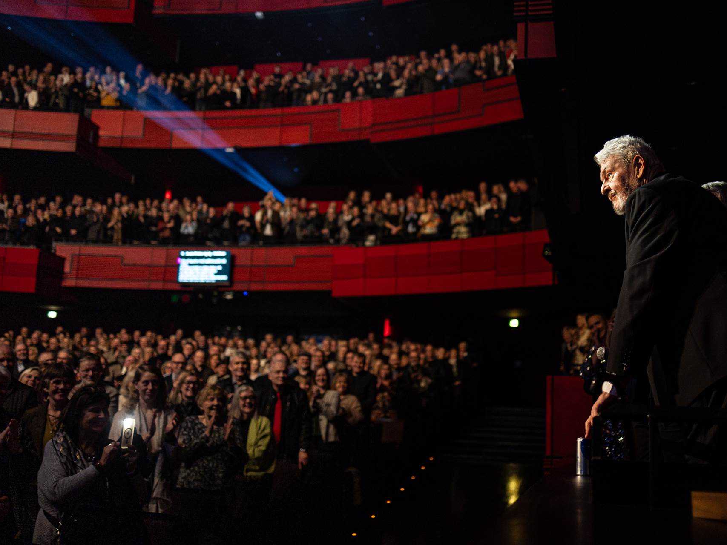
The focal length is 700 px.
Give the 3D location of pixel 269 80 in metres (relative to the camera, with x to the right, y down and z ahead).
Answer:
(-2.53, -5.20, 19.07)

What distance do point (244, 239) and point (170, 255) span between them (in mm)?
1895

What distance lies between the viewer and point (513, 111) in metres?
14.4

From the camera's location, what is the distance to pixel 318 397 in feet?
22.9

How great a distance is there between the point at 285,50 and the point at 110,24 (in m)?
4.96

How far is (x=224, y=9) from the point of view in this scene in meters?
19.2

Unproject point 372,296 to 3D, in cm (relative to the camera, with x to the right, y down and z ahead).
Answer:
(21, 55, 1581)

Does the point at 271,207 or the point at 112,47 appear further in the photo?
the point at 112,47

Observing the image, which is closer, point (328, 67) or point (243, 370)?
point (243, 370)

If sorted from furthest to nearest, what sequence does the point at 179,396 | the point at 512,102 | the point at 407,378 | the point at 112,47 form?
the point at 112,47
the point at 512,102
the point at 407,378
the point at 179,396

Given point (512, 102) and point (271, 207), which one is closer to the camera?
point (512, 102)

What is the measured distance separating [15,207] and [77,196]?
4.73ft

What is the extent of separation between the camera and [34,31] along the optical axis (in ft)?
64.3

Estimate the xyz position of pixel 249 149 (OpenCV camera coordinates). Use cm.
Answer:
(-299, -324, 1858)

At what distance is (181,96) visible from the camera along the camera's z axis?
63.3 feet

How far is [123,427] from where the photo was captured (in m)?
3.76

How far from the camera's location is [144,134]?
62.2 ft

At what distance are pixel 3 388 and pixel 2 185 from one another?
18638 mm

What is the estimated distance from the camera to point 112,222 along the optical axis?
17.8 meters

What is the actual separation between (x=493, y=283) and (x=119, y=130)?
444 inches

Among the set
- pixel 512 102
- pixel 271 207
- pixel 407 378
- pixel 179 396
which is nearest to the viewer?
pixel 179 396

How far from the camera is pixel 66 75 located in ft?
63.6

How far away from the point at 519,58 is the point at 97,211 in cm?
1445
